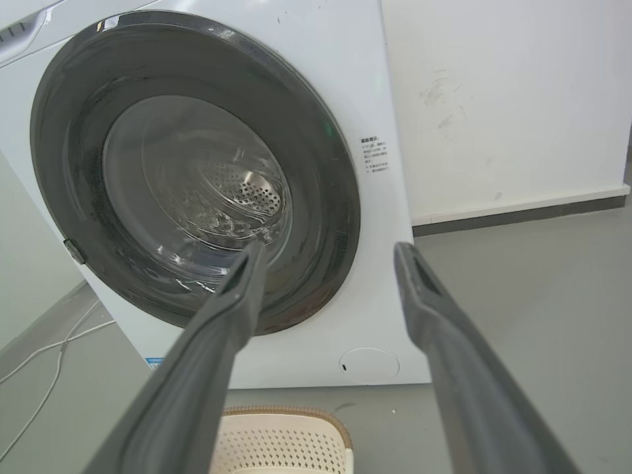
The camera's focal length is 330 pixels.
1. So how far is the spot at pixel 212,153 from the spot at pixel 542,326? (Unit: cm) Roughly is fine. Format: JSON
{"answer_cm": 76}
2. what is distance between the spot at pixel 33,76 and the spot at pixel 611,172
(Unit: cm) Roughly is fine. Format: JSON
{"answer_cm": 136}
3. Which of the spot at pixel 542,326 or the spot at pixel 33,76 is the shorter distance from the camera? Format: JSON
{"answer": "spot at pixel 33,76"}
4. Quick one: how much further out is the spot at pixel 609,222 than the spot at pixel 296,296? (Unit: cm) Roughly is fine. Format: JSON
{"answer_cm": 42}
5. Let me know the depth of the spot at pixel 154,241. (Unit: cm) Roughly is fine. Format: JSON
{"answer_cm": 59}
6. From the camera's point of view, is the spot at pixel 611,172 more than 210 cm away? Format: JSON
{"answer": false}
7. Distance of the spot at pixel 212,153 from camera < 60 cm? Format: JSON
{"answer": true}
